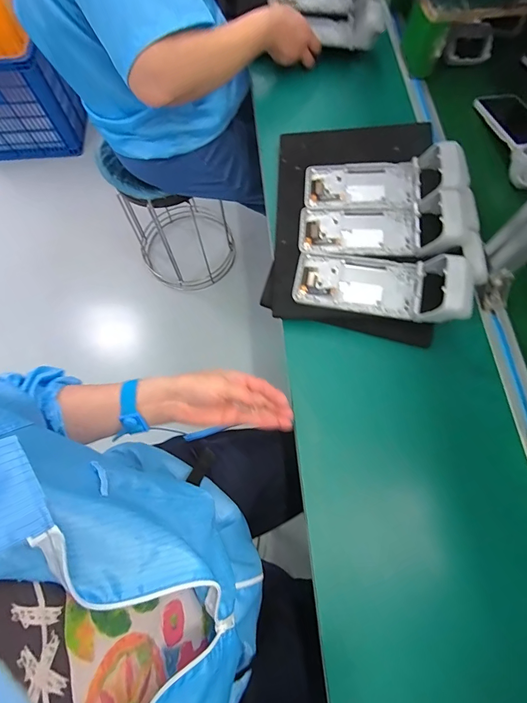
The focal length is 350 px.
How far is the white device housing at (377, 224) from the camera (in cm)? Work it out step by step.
Opposite edges: (299, 242), (478, 218)
Real size ~ 26.5 cm
Size in pixels = sqrt((478 - 299)**2 + (242 - 218)**2) = 181 px
Depth = focal length * real size / size in pixels = 350 * 26.5 / 181 = 51.2 cm
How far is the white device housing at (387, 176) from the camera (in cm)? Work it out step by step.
Opposite edges: (303, 198), (467, 167)
Real size ~ 25.1 cm
Size in pixels = sqrt((467 - 303)**2 + (198 - 167)**2) = 167 px
Depth = focal length * real size / size in pixels = 350 * 25.1 / 167 = 52.6 cm
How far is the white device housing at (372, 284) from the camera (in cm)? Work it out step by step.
Opposite edges: (292, 289), (474, 289)
Real size ~ 25.5 cm
Size in pixels = 474 - 292 = 182 px
Depth = focal length * real size / size in pixels = 350 * 25.5 / 182 = 49.0 cm
